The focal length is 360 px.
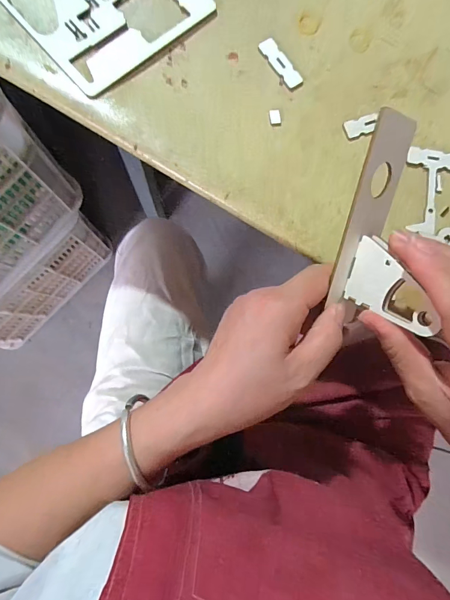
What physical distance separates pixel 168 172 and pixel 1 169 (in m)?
0.336

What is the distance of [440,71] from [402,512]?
1.590 ft

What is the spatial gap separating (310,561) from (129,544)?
0.104 m

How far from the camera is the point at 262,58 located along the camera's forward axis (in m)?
0.323

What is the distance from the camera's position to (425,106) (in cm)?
33.4

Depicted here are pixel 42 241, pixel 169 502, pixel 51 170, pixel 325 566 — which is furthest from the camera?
pixel 42 241

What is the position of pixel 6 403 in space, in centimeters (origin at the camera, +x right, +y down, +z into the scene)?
(-63.5, 30.2, 104.5)

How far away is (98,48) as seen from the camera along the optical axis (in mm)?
308

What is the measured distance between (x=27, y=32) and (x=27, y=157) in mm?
251

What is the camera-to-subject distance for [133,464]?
9.56 inches

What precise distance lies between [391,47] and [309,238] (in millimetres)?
207

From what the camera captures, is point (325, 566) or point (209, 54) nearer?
point (325, 566)

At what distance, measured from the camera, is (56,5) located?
0.308 metres

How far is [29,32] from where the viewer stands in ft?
0.993

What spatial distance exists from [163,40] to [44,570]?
0.405 metres

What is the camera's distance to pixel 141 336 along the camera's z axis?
1.569 ft

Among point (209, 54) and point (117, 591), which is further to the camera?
point (209, 54)

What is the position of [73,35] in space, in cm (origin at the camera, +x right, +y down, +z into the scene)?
(-12.9, -22.6, 30.6)

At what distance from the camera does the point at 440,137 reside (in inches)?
13.07

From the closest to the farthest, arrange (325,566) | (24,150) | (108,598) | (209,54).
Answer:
(108,598), (325,566), (209,54), (24,150)

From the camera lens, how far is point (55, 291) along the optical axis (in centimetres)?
92.8

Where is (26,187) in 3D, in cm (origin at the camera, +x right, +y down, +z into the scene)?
(-31.3, -17.7, 56.5)

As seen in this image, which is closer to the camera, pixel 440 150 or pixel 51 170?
pixel 440 150
